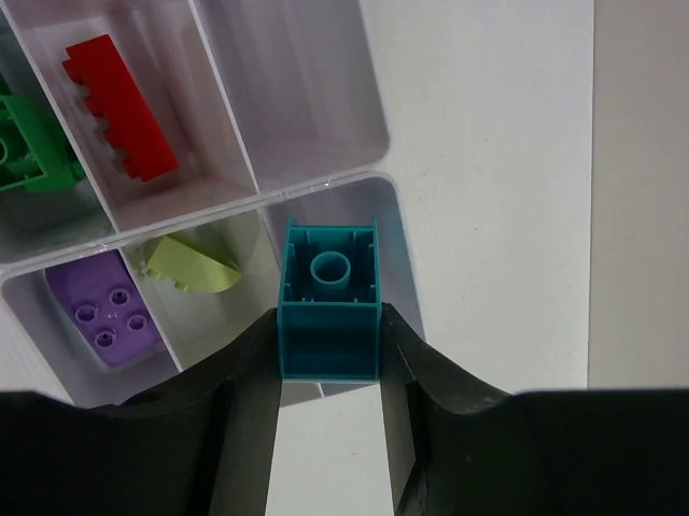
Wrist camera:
- Which one is less deep in the scene, point (310, 131) or point (599, 196)?
- point (310, 131)
- Give the 3D distance separating point (617, 114) and point (359, 315).
- 387 mm
- Please tell me the depth of point (668, 245) as seen from the camera.
- 389 mm
- Depth to point (359, 315), please.
- 135 mm
- Is it point (617, 114) or point (221, 53) that's farther from the camera?
- point (617, 114)
- How far does the camera sit from point (68, 268)?
- 198 mm
